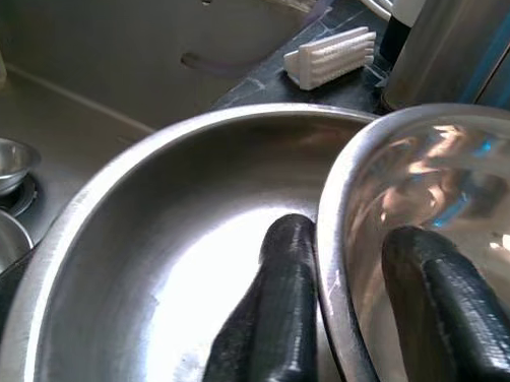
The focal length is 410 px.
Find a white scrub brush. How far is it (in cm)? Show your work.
Pixel: (319, 62)
Edge pixels: (324, 38), (340, 76)
Size in the image = √((340 - 324)² + (76 - 38)²) = 41 px
Actual size ≈ 2.4 cm
Depth = focal length × actual size / size in the image = 410 × 2.4 / 41 = 24.0 cm
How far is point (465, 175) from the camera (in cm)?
14.8
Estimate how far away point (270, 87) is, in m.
0.240
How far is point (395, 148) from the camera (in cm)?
12.4
